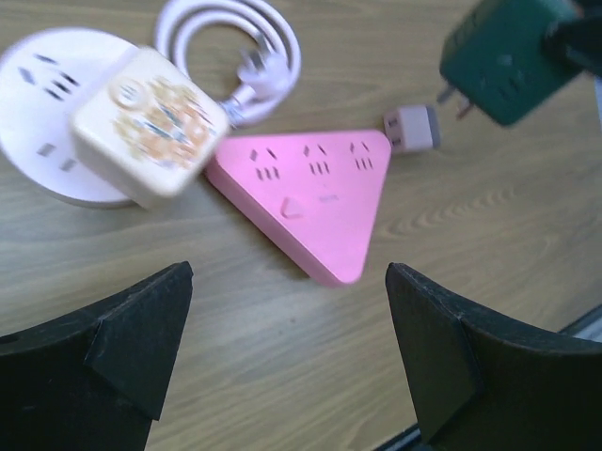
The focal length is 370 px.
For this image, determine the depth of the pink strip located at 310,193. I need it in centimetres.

26.2 cm

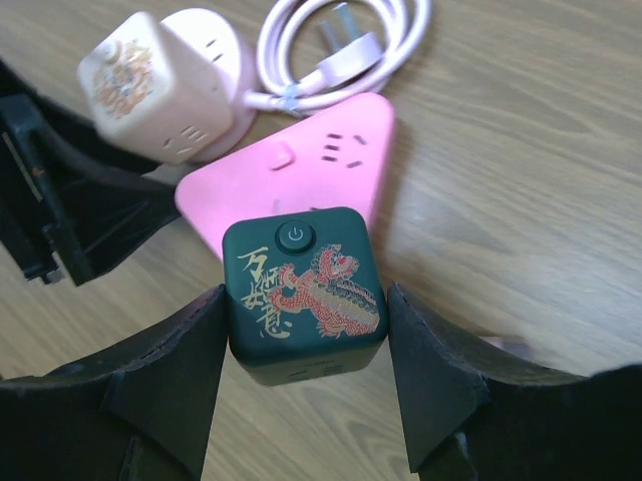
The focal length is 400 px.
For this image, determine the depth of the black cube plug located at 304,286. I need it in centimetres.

14.0 cm

